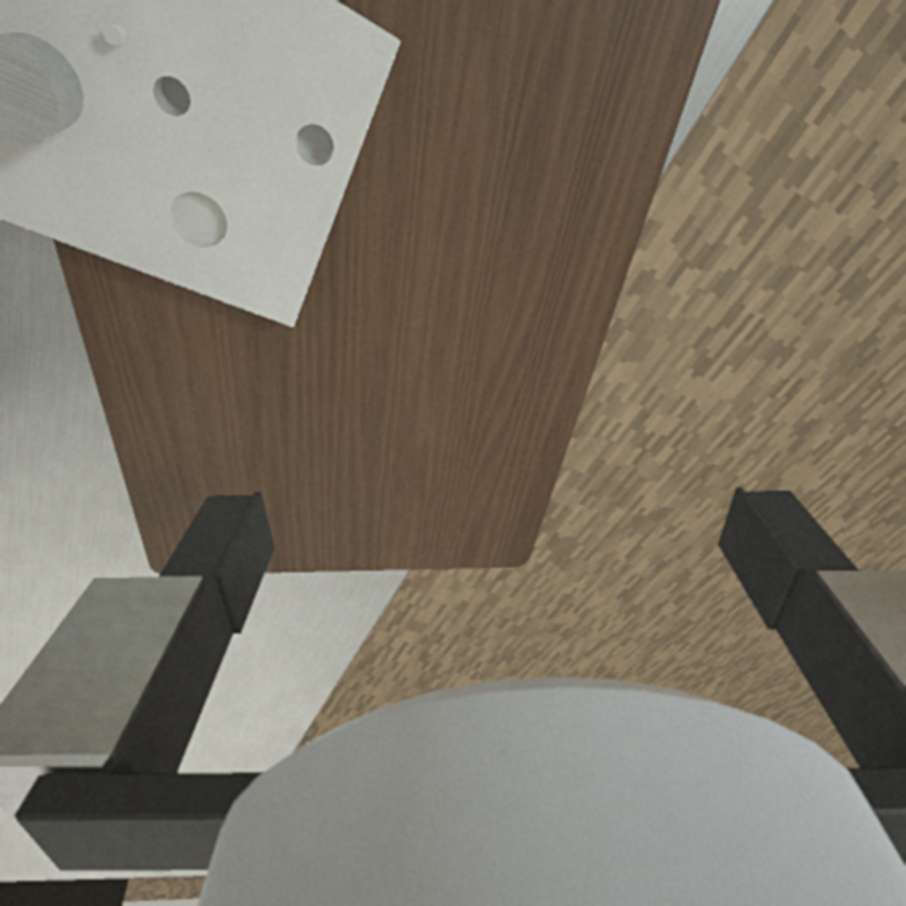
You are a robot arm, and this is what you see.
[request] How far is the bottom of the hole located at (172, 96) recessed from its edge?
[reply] 12 millimeters
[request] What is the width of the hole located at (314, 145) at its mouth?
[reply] 14 millimeters
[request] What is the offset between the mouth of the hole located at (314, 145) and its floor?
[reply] 10 millimeters
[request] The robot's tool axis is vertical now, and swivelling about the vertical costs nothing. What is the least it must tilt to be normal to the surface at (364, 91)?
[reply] 0°
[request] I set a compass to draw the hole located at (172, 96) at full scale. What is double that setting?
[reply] 12 millimeters
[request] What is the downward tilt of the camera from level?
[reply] 50°
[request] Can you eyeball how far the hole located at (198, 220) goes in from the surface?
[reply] 5 millimeters
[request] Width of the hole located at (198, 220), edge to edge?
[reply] 21 millimeters
